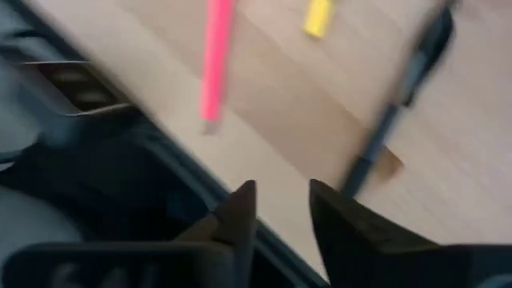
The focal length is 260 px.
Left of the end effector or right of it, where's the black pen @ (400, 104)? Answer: Right
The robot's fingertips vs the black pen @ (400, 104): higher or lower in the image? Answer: Lower
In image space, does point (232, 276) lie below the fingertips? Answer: Yep
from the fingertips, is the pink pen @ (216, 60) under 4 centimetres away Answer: Nope
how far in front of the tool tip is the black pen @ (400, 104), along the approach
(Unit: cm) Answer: 3.9 centimetres
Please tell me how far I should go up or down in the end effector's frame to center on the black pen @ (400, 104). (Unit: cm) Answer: Up: 2.8 centimetres
